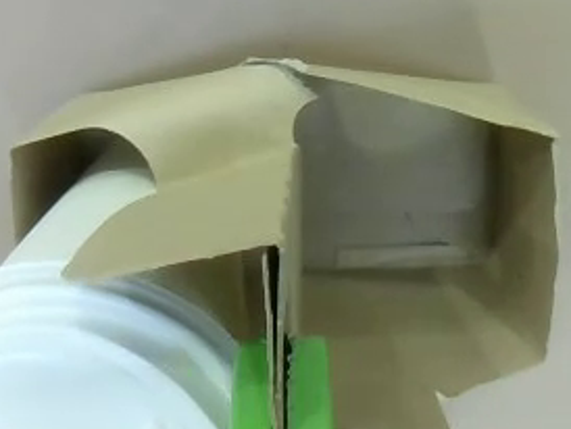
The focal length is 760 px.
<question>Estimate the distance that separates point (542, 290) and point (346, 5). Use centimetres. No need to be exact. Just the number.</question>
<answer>14</answer>
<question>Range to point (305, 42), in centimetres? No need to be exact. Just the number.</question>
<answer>30</answer>
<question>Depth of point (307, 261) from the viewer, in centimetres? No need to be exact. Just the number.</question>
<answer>32</answer>
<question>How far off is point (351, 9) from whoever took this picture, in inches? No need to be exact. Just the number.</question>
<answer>12</answer>
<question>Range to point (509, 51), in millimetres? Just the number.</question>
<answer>303</answer>
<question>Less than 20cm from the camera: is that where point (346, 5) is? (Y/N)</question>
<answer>N</answer>
